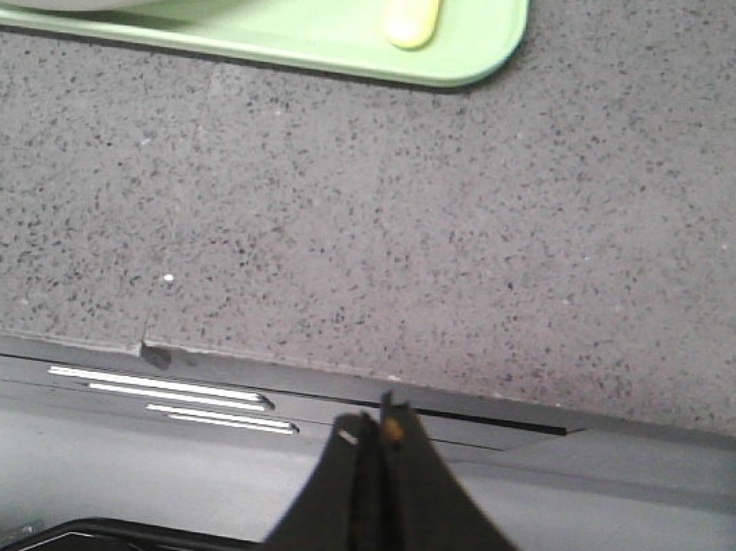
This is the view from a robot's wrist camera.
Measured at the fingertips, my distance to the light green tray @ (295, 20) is 23.3 centimetres.
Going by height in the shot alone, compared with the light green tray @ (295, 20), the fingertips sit lower.
